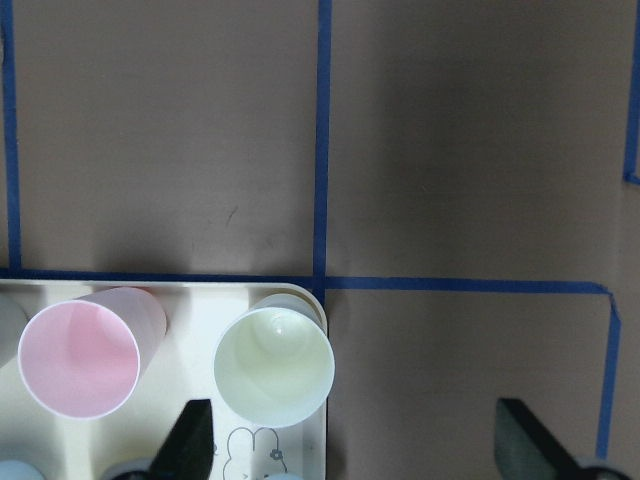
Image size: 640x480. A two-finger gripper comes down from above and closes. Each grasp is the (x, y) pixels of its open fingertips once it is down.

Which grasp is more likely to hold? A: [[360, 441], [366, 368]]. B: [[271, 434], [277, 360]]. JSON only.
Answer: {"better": "B", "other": "misses"}

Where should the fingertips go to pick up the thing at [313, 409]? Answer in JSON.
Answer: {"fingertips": [[209, 342], [340, 372]]}

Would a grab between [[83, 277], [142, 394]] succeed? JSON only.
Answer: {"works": true}

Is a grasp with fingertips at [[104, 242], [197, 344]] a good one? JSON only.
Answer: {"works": false, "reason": "slips"}

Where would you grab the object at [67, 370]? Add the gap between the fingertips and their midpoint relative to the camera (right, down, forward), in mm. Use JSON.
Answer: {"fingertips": [[72, 283], [153, 384]], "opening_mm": 90, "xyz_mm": [-147, 66, 322]}

